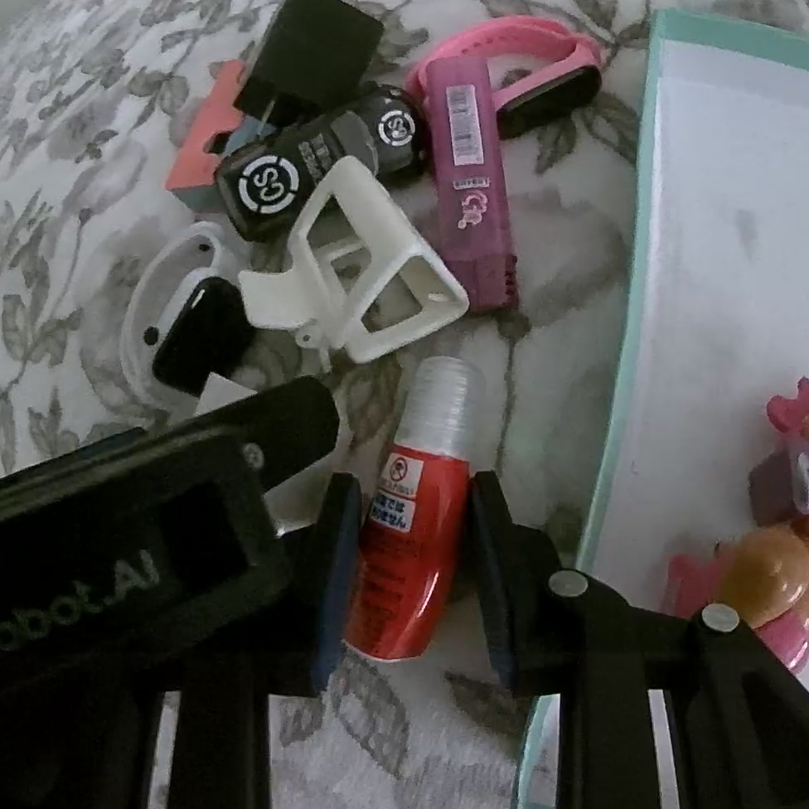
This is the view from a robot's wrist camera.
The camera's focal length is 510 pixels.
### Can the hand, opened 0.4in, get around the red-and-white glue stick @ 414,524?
No

